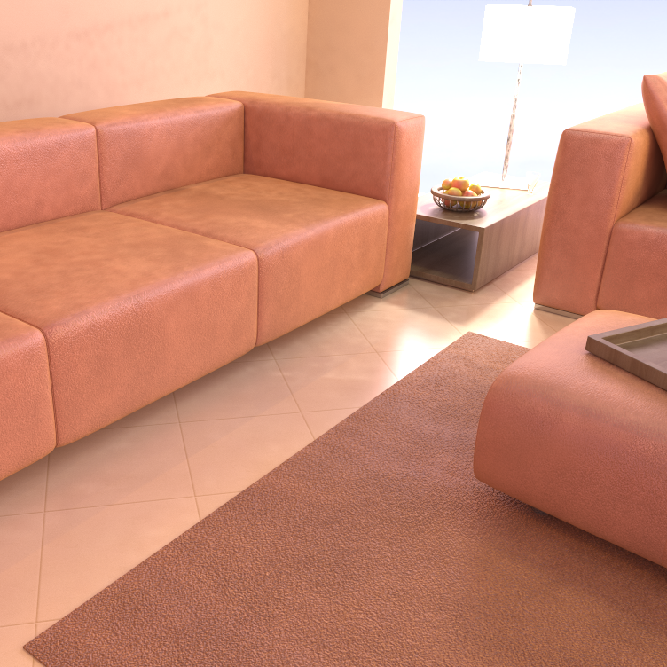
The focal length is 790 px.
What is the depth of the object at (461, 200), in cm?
316.8
